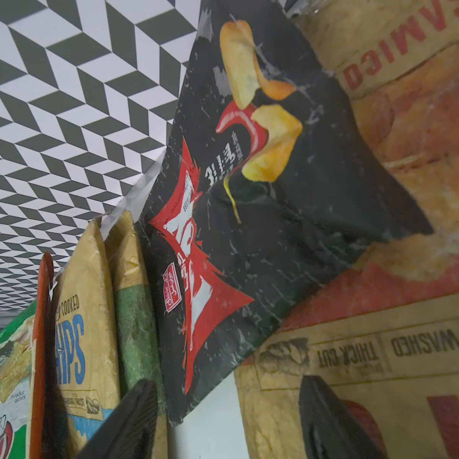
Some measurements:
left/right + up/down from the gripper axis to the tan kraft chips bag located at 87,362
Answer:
0.100 m to the left, then 0.086 m down
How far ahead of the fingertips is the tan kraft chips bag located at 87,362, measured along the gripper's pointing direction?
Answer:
About 0.078 m
